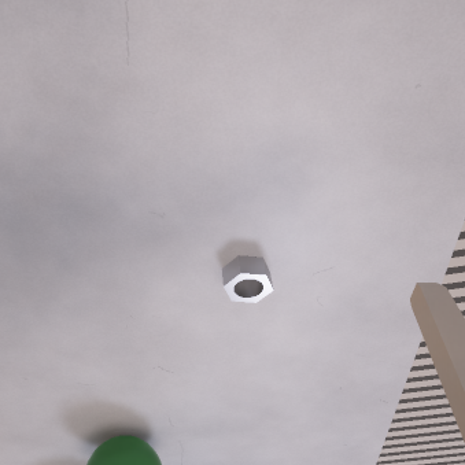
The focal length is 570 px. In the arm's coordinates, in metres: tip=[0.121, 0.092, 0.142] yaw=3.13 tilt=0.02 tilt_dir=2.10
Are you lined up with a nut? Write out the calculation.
Nut: pixel (248, 287)
Going straight down, the gripper lands at: (167, 93)
Gap right in the picture: about 0.031 m
Gap up in the picture: about -0.083 m
Picture right, in the arm's axes = (cos(yaw), sin(yaw)) = (cos(3.13), sin(3.13)) = (-1.000, 0.012)
Picture up, in the arm's axes = (-sin(yaw), cos(yaw)) = (-0.012, -1.000)
Move = gap right * picture right + gap up * picture up = 0.031 * (-1.000, 0.012) + (-0.083) * (-0.012, -1.000) = (-0.030, 0.083) m
Goal = tip + move = (0.121, 0.092) + (-0.030, 0.083) = (0.091, 0.175) m
Distance to move = sqrt((-0.030)^2 + 0.083^2) = 0.088 m
Lined up (within 0.02 m)? 0.088 >= 0.02, so no
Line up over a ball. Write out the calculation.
Ball: pixel (124, 462)
Going straight down, the gripper lands at: (167, 93)
Gap right in the picture: about -0.019 m
Gap up in the picture: about -0.192 m
Picture right, in the arm's axes = (cos(yaw), sin(yaw)) = (cos(3.13), sin(3.13)) = (-1.000, 0.012)
Picture up, in the arm's axes = (-sin(yaw), cos(yaw)) = (-0.012, -1.000)
Move = gap right * picture right + gap up * picture up = -0.019 * (-1.000, 0.012) + (-0.192) * (-0.012, -1.000) = (0.021, 0.192) m
Goal = tip + move = (0.121, 0.092) + (0.021, 0.192) = (0.142, 0.284) m
Distance to move = sqrt(0.021^2 + 0.192^2) = 0.193 m
Lined up to begin with (within 0.02 m)? 0.193 >= 0.02, so no
